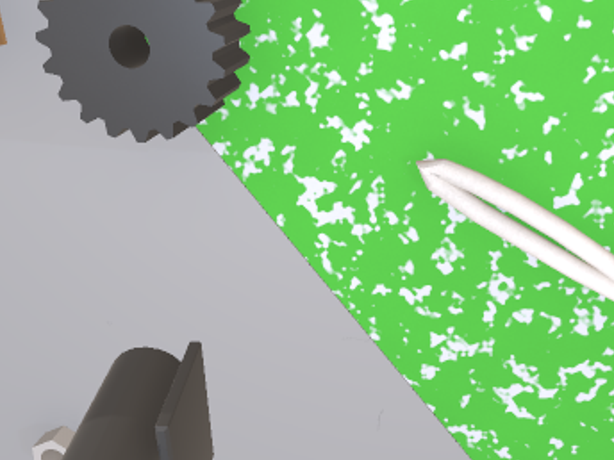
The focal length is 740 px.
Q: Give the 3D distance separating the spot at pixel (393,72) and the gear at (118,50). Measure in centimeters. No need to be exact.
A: Approx. 7 centimeters.
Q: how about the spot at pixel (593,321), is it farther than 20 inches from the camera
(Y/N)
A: N.
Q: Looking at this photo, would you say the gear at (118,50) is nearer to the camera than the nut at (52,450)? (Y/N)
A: Y.
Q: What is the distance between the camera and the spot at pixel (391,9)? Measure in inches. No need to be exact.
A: Approx. 8 inches.
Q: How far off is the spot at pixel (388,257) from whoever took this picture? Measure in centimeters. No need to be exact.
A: Approx. 23 centimeters.
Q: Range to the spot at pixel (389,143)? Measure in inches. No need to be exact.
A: Approx. 8 inches.
